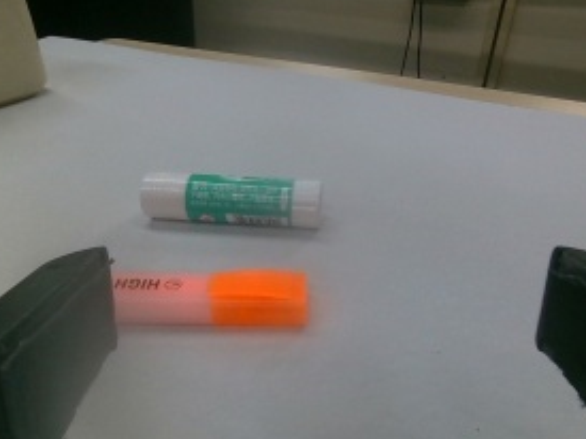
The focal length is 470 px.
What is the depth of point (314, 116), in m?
0.378
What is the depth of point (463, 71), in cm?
142.5
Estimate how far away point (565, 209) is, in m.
0.258
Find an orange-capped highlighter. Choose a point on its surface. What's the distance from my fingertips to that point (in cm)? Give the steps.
Where the fingertips would meet: pixel (319, 261), depth ≈ 11.2 cm
Orange-capped highlighter: pixel (248, 299), depth ≈ 18.7 cm
Forward = object depth - fingertip depth = 18.7 - 11.2 = 7.5 cm
Right of the fingertips ≈ -2.3 cm
Down from the fingertips ≈ 2.0 cm
Straight-line distance = √(forward² + right² + down²) = √(7.5² + (-2.3)² + 2.0²) = 8.1 cm
